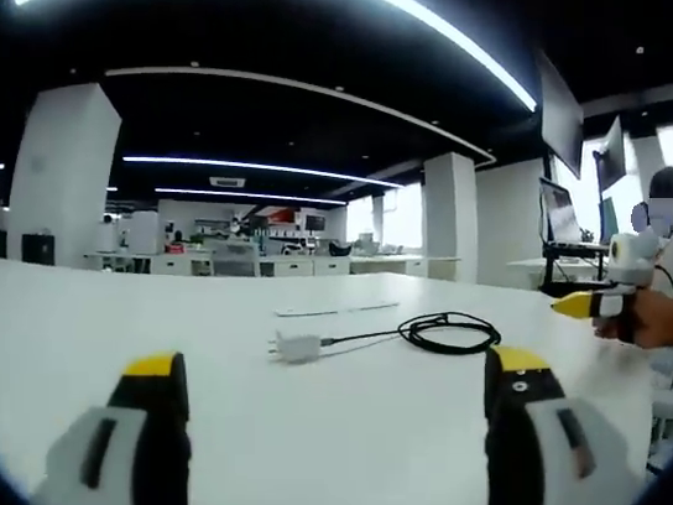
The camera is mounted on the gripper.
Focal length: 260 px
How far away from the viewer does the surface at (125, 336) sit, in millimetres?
About 283 millimetres.
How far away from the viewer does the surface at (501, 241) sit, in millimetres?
About 4783 millimetres.
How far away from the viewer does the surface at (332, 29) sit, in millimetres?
About 1726 millimetres.
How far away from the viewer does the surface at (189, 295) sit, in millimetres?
About 618 millimetres.
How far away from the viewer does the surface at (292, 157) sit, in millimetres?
About 4867 millimetres.
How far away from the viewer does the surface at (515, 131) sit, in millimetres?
About 3270 millimetres.
